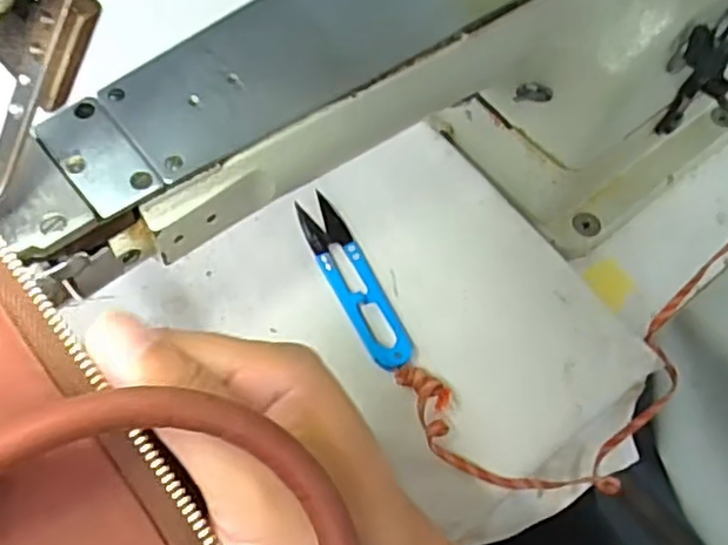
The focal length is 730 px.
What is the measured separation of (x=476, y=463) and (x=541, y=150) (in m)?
0.150

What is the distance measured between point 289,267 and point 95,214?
154 millimetres

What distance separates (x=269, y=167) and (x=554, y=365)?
0.573ft

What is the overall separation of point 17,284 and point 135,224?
4.1 centimetres

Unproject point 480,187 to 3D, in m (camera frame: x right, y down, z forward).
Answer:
(0.061, -0.045, 0.381)

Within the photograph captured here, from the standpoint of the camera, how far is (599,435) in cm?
36.9

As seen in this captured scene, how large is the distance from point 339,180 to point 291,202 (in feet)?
0.093

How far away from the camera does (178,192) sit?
22.1cm

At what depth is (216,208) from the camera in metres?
0.237

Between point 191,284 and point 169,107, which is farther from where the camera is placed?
point 191,284

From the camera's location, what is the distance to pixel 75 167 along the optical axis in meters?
0.216

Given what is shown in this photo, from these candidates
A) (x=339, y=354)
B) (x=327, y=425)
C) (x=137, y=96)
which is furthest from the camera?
(x=339, y=354)

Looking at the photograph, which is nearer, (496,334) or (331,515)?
(331,515)

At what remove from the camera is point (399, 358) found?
32.8cm

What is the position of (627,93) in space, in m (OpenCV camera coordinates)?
(0.111, -0.076, 0.309)

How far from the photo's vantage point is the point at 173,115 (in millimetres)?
228

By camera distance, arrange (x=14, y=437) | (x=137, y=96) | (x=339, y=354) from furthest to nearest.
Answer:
1. (x=339, y=354)
2. (x=137, y=96)
3. (x=14, y=437)

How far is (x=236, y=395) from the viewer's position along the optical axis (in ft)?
0.696

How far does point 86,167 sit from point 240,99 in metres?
0.053

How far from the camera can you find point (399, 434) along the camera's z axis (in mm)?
320

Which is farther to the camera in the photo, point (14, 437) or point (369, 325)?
point (369, 325)

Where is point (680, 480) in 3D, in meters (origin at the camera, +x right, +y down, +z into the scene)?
(0.306, 0.202, 0.709)

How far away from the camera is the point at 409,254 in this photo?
36.4 cm
